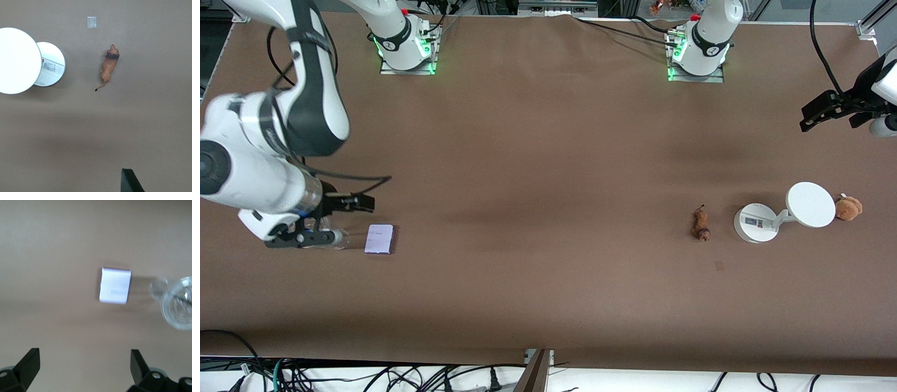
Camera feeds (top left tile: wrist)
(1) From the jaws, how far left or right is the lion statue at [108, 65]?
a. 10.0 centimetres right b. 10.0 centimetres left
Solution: a
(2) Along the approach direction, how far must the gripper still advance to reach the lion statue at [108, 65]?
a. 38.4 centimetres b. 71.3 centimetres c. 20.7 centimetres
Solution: a
